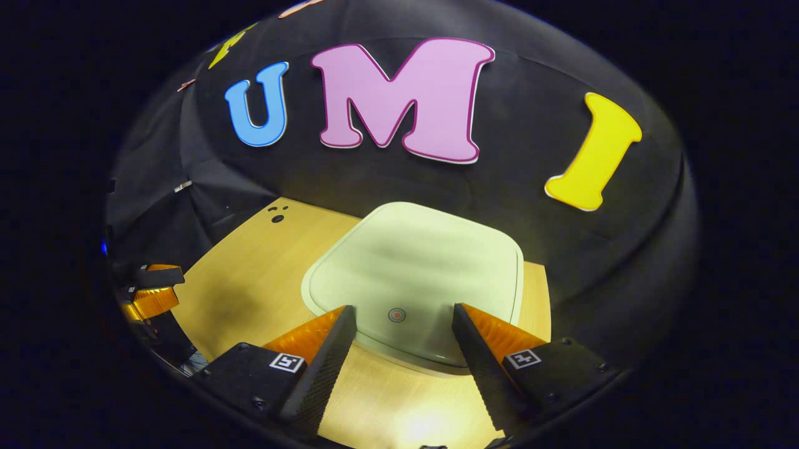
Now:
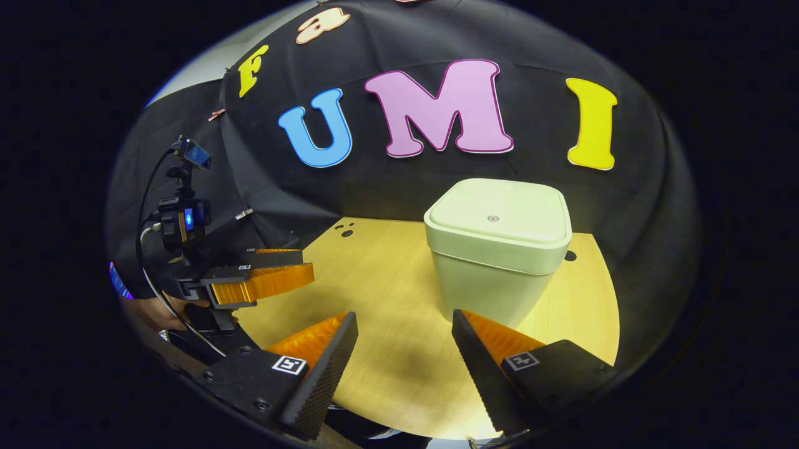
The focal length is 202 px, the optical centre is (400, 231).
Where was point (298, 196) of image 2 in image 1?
[237, 171]
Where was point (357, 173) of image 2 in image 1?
[291, 157]
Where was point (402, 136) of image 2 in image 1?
[339, 123]
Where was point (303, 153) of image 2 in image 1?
[239, 128]
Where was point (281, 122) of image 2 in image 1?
[227, 95]
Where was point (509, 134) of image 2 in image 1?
[476, 142]
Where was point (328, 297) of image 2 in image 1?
[241, 296]
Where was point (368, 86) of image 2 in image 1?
[315, 60]
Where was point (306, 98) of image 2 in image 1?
[254, 71]
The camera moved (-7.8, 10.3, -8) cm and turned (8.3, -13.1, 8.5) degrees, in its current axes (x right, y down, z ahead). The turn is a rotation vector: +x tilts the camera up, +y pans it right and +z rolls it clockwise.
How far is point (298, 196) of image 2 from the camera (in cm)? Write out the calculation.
Match in image 1: (237, 171)
Lens distortion: too large to triangulate
Depth ≈ 90.1 cm
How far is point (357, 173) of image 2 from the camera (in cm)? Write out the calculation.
Match in image 1: (291, 157)
Lens distortion: too large to triangulate
Depth ≈ 67.2 cm
